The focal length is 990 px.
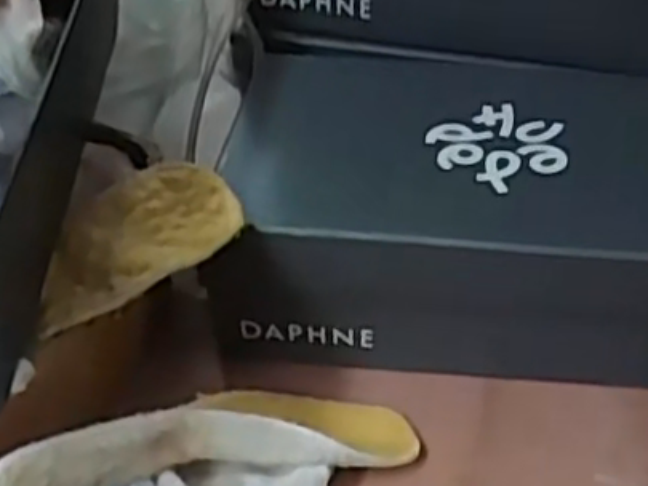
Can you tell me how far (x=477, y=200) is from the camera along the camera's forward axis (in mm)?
514

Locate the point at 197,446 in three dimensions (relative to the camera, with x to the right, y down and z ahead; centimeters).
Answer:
(-5.9, 9.7, 47.0)

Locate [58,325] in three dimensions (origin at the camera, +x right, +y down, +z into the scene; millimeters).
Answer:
(-111, 36, 434)

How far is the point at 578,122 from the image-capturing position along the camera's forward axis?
1.855 feet

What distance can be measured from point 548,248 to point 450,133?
0.11 m

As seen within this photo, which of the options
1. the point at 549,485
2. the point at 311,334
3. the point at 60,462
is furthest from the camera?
the point at 311,334

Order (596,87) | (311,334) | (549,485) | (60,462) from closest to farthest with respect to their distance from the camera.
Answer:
(60,462), (549,485), (311,334), (596,87)

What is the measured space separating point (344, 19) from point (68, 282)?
284mm

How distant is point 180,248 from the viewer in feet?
1.51

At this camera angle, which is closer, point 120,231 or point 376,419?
point 120,231

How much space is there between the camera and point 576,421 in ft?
1.70

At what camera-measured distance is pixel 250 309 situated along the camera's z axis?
534 millimetres

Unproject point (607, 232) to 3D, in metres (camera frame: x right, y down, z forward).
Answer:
(0.140, -0.006, 0.480)

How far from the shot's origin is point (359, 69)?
0.63 m

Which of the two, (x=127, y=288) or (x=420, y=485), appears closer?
(x=127, y=288)

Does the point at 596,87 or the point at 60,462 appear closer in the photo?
the point at 60,462

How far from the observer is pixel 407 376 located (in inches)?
21.46

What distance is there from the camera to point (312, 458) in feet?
1.56

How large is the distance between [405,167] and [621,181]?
11.6 centimetres

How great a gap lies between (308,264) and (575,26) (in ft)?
0.76

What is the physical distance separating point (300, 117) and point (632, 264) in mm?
218

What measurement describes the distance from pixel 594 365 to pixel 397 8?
0.836 feet

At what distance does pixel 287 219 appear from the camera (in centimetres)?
50.4
